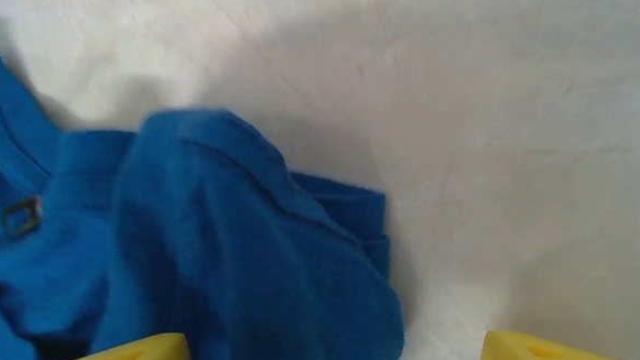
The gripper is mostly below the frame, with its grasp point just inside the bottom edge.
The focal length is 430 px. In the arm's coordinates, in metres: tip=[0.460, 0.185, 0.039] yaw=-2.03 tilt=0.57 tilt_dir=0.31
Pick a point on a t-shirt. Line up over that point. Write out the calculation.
T-shirt: pixel (223, 257)
Spot straight below the gripper: (334, 355)
Gap right in the image: about -0.024 m
Gap up in the image: about 0.021 m
Image right, in the arm's axes = (cos(yaw), sin(yaw)) = (cos(-2.03), sin(-2.03)) = (-0.443, -0.896)
Image up, in the arm's axes = (-sin(yaw), cos(yaw)) = (0.896, -0.443)
Move = gap right * image right + gap up * image up = -0.024 * (-0.443, -0.896) + 0.021 * (0.896, -0.443) = (0.029, 0.012) m
New position = tip + move = (0.460, 0.185) + (0.029, 0.012) = (0.489, 0.197) m
Length of the move = sqrt(0.029^2 + 0.012^2) = 0.031 m
Lined up already (within 0.02 m)? 0.031 >= 0.02, so no
